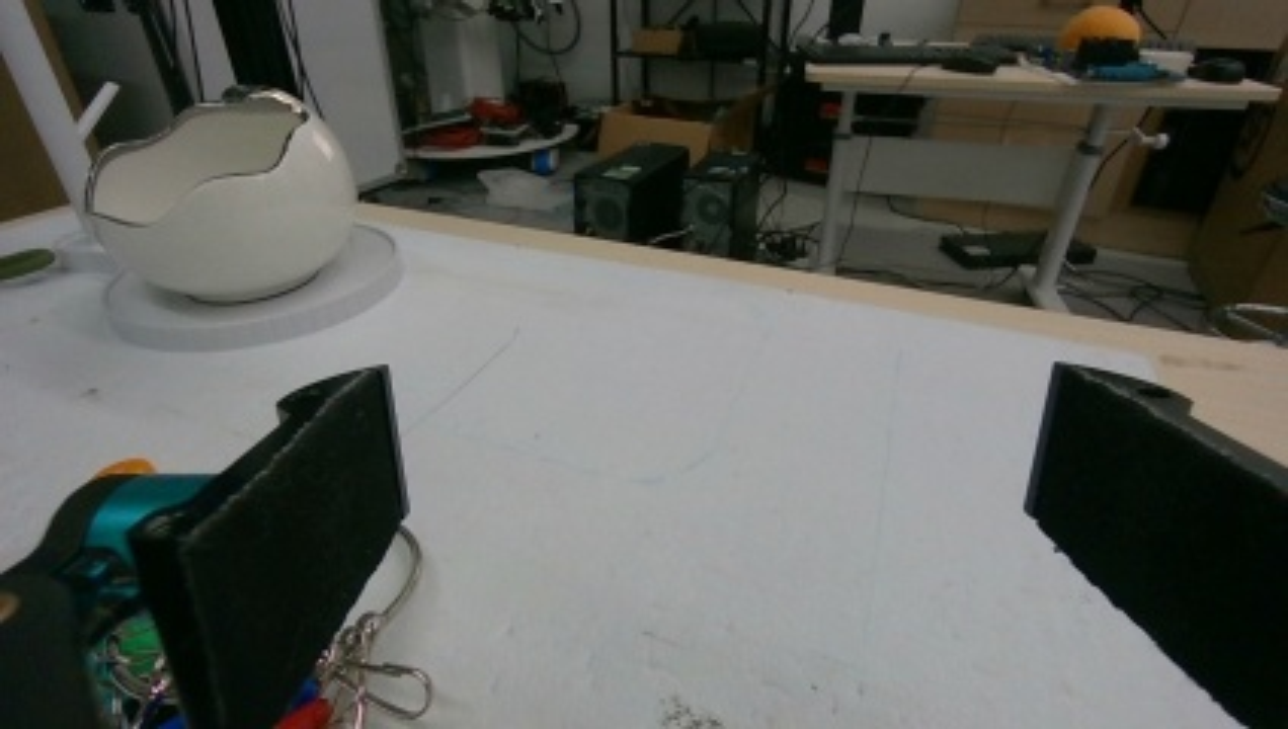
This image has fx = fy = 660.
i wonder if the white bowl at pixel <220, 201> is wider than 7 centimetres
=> yes
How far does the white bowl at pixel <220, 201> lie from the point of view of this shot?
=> I'd estimate 32.2 centimetres.
